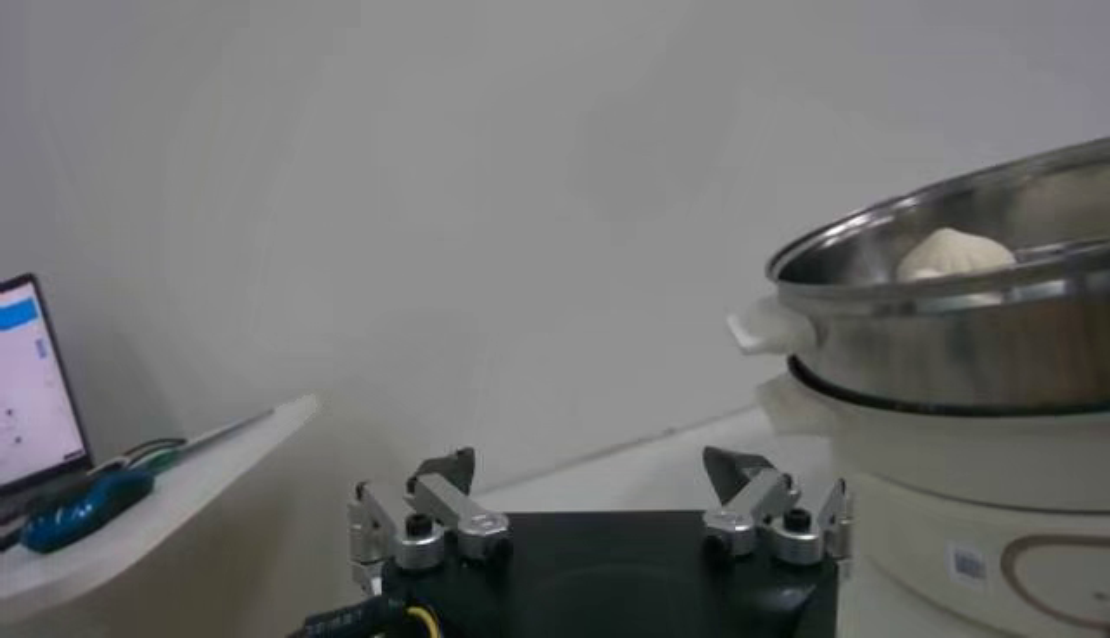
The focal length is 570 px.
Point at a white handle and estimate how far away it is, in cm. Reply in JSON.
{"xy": [772, 332], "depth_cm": 36.2}
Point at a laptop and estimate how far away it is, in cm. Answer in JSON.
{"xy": [44, 446], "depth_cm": 65.5}
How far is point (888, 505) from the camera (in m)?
0.34
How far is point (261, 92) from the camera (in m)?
0.66
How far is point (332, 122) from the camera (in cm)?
66.4
